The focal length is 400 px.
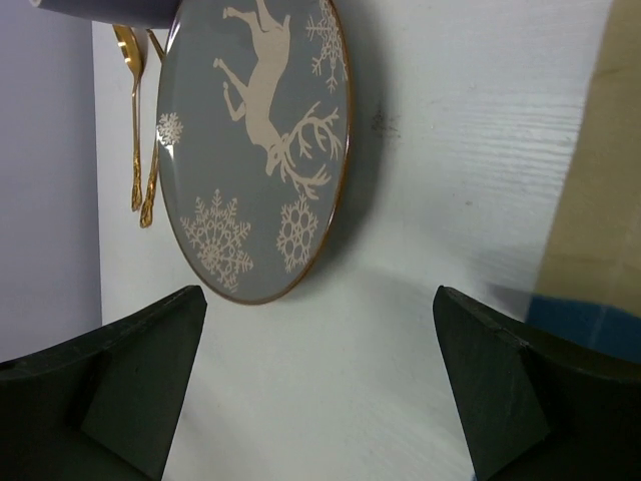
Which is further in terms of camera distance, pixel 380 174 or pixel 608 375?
pixel 380 174

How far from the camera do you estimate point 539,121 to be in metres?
0.14

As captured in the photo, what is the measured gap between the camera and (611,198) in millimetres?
122

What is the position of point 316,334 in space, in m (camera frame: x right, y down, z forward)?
(0.000, 0.057, 0.236)

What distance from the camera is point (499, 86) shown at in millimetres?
145

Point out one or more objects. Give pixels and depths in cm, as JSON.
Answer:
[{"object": "plate", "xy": [260, 150], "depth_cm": 24.9}]

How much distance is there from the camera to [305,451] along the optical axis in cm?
25.5

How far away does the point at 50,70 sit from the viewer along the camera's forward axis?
50.2cm

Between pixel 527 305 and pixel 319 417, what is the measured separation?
14.9 cm

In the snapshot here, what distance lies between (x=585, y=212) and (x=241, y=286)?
197 mm

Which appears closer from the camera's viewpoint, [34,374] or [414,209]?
[34,374]

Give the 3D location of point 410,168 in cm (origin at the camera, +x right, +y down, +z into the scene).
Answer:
(4.2, -3.1, 17.7)

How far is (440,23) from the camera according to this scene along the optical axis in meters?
0.16

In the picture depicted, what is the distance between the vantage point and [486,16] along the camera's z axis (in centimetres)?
14.6

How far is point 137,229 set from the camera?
1.441 feet

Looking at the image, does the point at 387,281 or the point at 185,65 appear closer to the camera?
the point at 387,281

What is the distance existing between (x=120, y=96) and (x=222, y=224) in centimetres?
26.4

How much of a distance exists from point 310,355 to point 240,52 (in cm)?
19.9
